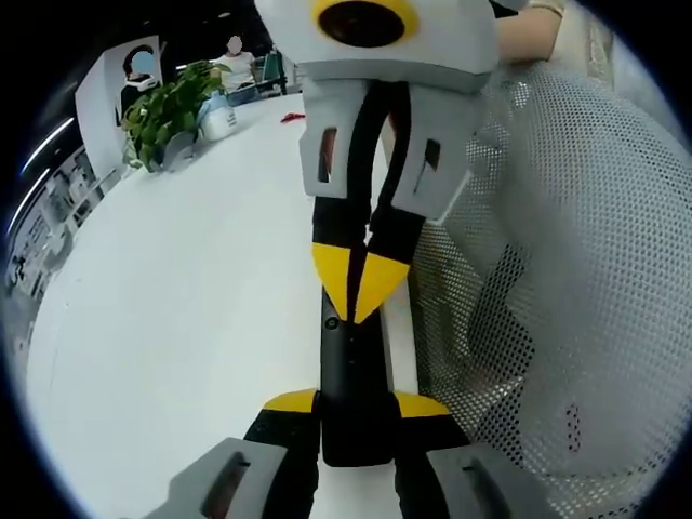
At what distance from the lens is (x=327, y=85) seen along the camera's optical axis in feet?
0.25

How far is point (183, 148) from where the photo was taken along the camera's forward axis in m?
0.36

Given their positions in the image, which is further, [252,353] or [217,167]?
[217,167]

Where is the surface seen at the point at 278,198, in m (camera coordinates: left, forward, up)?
(0.097, 0.255, 0.096)

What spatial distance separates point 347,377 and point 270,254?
13.2 cm

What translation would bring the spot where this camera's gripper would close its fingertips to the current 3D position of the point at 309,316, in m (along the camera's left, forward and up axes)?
(0.033, 0.038, 0.022)

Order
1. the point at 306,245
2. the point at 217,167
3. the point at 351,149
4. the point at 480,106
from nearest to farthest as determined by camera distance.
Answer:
the point at 480,106
the point at 351,149
the point at 306,245
the point at 217,167

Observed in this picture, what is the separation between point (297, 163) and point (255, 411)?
1.076ft

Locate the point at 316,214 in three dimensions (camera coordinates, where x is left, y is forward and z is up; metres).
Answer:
(0.020, 0.108, 0.031)

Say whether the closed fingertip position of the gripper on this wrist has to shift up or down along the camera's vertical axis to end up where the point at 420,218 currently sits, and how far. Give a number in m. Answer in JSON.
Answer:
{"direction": "up", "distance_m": 0.076}

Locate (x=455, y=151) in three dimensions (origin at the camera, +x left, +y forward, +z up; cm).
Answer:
(-4.0, 7.8, 5.2)

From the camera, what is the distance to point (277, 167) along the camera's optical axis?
313mm

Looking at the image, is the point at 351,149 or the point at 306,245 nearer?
the point at 351,149

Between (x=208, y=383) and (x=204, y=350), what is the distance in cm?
2.7

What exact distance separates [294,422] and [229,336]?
108 millimetres

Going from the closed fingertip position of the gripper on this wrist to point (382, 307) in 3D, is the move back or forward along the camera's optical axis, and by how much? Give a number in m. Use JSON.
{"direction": "forward", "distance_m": 0.039}

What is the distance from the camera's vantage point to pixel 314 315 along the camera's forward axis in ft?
0.54

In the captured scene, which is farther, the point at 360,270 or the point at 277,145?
the point at 277,145

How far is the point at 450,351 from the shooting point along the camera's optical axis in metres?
0.17

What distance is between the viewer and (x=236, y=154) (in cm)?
37.3

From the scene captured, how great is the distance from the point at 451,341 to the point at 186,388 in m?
0.22

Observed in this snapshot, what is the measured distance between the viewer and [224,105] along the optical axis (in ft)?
1.36

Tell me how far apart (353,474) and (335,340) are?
8.7 centimetres

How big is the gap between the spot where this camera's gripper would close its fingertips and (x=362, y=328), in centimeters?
2.5

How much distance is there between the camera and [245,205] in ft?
0.82

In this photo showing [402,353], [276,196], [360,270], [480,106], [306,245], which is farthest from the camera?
[276,196]

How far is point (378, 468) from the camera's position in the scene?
0.10 metres
